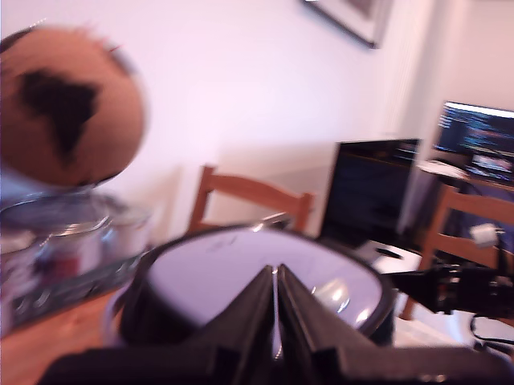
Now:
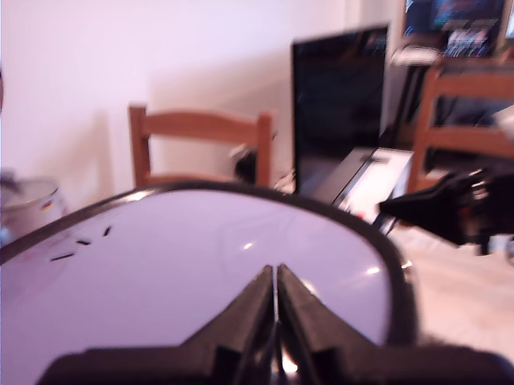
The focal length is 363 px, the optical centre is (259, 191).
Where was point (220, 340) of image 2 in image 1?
on the gripper
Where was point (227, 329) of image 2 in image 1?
on the gripper
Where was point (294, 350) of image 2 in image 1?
on the gripper
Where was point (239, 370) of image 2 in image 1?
on the gripper
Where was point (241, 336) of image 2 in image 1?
on the gripper
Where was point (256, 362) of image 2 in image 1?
on the gripper
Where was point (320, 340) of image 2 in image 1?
on the gripper
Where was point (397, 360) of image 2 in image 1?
on the gripper
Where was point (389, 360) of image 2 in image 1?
on the gripper
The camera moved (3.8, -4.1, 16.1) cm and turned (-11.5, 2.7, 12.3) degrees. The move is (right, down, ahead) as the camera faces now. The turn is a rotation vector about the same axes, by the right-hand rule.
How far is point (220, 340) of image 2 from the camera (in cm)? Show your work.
In image 1: it moves with the camera, so can't triangulate
Depth ≈ 8.2 cm
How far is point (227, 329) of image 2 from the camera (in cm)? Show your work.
In image 1: it moves with the camera, so can't triangulate
Depth ≈ 8.7 cm
